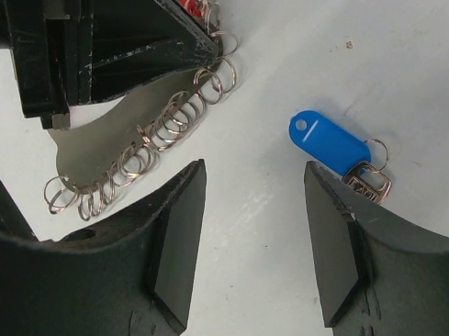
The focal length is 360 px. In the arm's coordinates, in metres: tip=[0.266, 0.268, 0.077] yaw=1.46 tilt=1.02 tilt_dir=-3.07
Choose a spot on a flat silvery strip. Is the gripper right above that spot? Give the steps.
Flat silvery strip: pixel (97, 147)
Spot straight below the gripper: (287, 167)
Gap right in the picture ≈ -0.131 m
Gap up in the picture ≈ 0.015 m
Picture right, in the arm's axes = (cos(yaw), sin(yaw)) = (cos(1.46), sin(1.46)) = (0.111, 0.994)
Picture up, in the arm's axes = (-sin(yaw), cos(yaw)) = (-0.994, 0.111)
Move = gap right × picture right + gap up × picture up = -0.131 × (0.111, 0.994) + 0.015 × (-0.994, 0.111) = (-0.029, -0.129) m
Target = tip + move = (0.266, 0.268) + (-0.029, -0.129) = (0.237, 0.139) m
Distance to move = √((-0.029)² + (-0.129)²) = 0.132 m
Lined up (within 0.02 m)? 0.132 ≥ 0.02, so no
